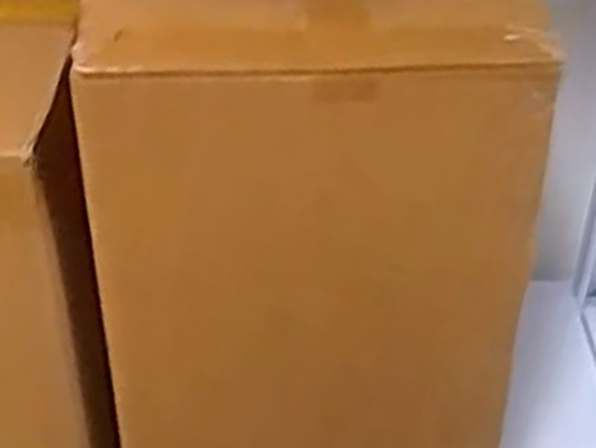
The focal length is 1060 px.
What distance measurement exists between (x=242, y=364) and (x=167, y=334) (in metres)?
0.06

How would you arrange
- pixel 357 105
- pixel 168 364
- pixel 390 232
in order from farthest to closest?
pixel 168 364, pixel 390 232, pixel 357 105

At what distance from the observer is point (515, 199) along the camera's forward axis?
0.72 m

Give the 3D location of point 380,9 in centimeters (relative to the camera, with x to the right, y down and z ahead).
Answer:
(5.2, -13.5, 66.0)

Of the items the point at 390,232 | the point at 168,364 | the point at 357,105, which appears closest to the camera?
the point at 357,105

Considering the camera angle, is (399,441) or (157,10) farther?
(399,441)

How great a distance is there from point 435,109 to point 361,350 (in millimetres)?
226

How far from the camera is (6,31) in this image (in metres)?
0.81

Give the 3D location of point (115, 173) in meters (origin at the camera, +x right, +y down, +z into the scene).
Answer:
(-0.117, -0.033, 0.700)

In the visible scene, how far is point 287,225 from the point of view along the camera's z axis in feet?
2.42

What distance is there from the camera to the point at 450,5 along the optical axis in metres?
0.68

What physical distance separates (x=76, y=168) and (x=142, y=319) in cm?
14.2

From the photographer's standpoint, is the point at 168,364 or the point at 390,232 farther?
the point at 168,364

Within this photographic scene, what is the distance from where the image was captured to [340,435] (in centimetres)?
86.2

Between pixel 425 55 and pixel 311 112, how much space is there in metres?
0.08

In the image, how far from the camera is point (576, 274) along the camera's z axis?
4.300 feet

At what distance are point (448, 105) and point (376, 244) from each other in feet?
0.42

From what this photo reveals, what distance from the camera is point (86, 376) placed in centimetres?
81.2

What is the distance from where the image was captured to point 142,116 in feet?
2.20

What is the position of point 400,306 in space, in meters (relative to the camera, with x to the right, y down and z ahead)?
(0.077, 0.062, 0.786)

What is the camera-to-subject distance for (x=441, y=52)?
25.89 inches

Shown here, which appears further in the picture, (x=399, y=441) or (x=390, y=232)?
(x=399, y=441)

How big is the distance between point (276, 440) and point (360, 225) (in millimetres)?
223
